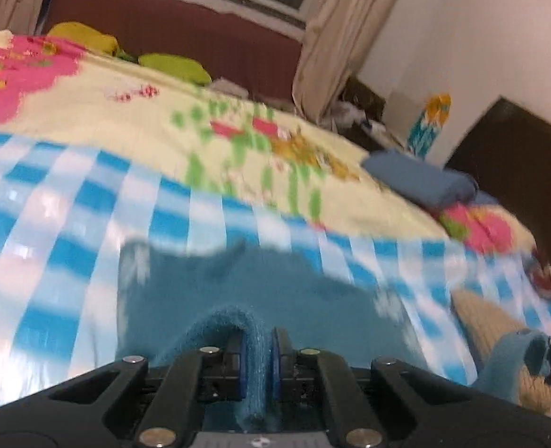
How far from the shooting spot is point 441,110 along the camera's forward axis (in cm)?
174.3

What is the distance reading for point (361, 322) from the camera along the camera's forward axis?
1.519 ft

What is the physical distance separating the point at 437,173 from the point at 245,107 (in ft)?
2.05

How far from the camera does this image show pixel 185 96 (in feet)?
3.23

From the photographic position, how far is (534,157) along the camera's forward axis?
1120 millimetres

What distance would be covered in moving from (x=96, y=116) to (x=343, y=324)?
1.872ft

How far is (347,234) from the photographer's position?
69.3 centimetres

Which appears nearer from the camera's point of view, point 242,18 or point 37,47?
point 37,47

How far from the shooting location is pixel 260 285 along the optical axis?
0.45 meters

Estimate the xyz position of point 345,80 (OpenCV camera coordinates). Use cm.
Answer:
(43.6, -88.6, 203.0)

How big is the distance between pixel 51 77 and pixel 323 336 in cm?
86.5

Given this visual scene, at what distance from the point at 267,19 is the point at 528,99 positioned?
1.50 meters

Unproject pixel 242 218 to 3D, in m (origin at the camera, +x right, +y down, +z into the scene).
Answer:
(-0.051, -0.009, 0.557)

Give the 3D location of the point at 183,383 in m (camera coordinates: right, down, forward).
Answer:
(-0.022, 0.039, 0.079)

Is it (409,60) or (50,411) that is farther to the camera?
(409,60)

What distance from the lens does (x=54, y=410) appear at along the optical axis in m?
0.06

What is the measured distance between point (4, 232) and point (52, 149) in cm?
19.9

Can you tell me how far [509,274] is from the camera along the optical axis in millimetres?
729

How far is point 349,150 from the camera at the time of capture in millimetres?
1213

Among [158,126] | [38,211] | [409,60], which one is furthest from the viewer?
[409,60]

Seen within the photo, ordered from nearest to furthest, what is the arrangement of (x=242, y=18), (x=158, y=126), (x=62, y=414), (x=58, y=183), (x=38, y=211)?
(x=62, y=414)
(x=38, y=211)
(x=58, y=183)
(x=158, y=126)
(x=242, y=18)

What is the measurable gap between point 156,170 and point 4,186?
25.8 cm

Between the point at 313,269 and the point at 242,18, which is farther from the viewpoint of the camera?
the point at 242,18
